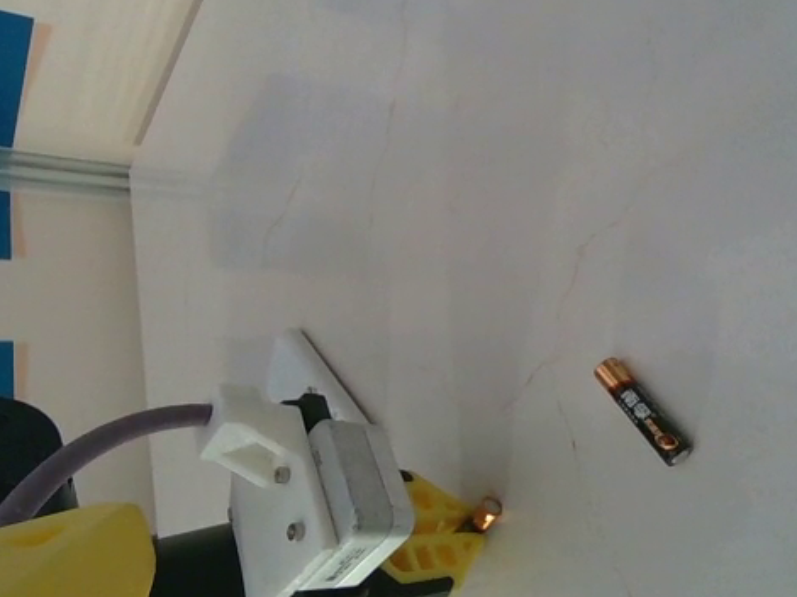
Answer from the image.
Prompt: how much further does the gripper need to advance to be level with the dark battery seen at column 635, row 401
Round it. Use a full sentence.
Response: Measured along the approach axis, the fingertips are short of the dark battery seen at column 635, row 401 by 12 cm.

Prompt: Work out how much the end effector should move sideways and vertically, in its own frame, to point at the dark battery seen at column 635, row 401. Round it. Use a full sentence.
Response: In gripper coordinates, pointing the fingers straight at the dark battery seen at column 635, row 401 calls for a shift of 5 cm right and 6 cm down.

